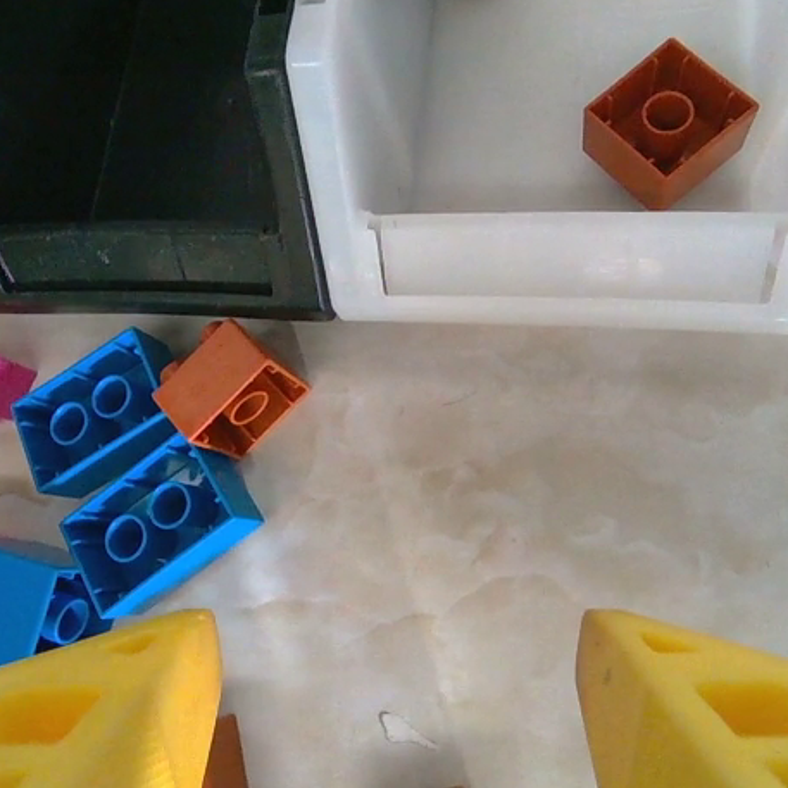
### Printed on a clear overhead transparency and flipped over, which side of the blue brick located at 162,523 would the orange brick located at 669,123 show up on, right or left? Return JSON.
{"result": "left"}

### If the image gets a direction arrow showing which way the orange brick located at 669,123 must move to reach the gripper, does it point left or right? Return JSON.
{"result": "left"}

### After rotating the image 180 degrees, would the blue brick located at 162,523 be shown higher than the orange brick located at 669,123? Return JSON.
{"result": "yes"}

